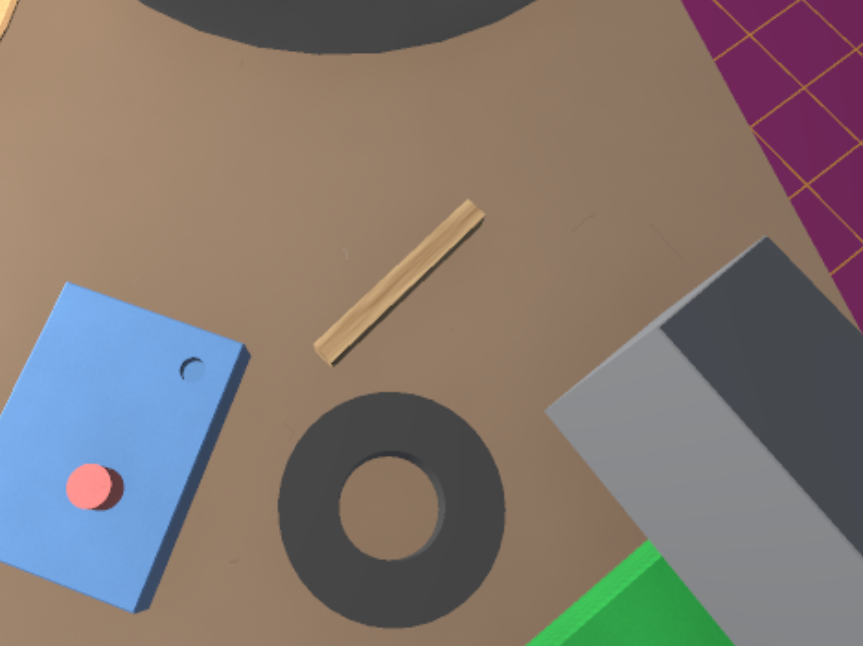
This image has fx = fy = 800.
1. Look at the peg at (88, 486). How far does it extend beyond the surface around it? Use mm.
14 mm
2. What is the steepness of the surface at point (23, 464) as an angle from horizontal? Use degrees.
0 deg
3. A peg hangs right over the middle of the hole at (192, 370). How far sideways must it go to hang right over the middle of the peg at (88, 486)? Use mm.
44 mm
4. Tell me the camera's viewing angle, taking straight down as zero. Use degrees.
16 deg
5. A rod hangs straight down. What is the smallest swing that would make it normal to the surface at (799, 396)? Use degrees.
30 deg
